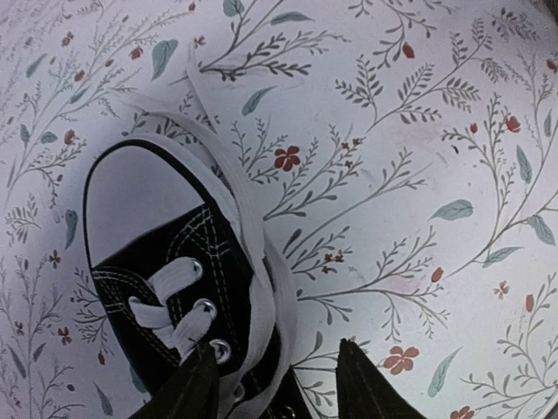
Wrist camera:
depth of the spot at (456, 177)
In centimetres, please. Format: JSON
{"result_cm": 14.0}

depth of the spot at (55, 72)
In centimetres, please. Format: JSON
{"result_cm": 19.0}

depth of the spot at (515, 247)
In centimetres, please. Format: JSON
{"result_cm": 13.0}

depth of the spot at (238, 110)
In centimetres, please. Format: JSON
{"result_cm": 16.1}

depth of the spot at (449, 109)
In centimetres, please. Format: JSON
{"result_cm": 14.5}

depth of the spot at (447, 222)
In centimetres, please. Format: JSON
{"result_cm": 13.8}

